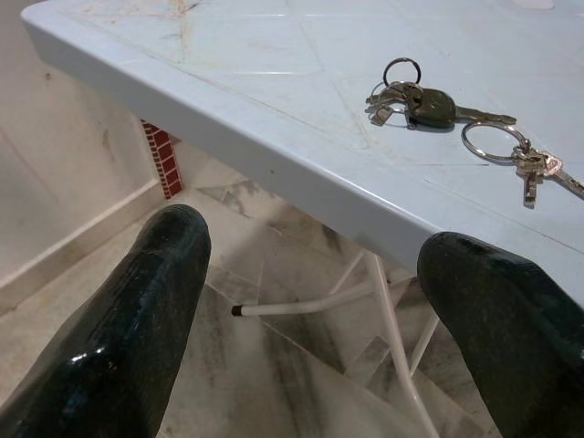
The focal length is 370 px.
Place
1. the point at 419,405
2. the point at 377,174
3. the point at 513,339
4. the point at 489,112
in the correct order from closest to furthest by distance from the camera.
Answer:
the point at 513,339
the point at 377,174
the point at 489,112
the point at 419,405

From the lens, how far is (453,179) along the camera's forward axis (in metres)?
0.212

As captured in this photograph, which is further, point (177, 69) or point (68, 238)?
point (68, 238)

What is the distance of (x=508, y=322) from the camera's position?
6.8 centimetres

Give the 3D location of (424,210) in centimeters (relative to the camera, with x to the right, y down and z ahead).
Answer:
(6.8, -0.4, 19.5)

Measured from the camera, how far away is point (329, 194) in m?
0.214

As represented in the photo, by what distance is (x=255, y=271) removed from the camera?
980 mm

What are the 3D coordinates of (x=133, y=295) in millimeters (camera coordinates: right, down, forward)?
(-27, 13, 62)

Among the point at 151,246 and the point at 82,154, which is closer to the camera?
the point at 151,246

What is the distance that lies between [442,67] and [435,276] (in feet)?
0.841

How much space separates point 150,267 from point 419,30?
14.11 inches

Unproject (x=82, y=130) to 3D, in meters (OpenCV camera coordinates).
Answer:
(-0.486, -0.198, 0.849)

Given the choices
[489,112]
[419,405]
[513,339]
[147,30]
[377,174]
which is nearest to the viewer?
[513,339]

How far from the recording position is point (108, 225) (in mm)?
1008

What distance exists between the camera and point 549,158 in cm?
22.2

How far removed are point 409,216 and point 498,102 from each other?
0.141 meters

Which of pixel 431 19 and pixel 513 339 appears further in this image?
pixel 431 19

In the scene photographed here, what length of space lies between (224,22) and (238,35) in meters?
0.029

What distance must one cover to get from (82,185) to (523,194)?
95.4 centimetres

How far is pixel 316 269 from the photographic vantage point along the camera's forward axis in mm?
987

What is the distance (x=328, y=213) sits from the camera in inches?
8.76

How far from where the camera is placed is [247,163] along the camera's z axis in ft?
0.801

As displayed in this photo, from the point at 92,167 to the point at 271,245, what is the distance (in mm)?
487
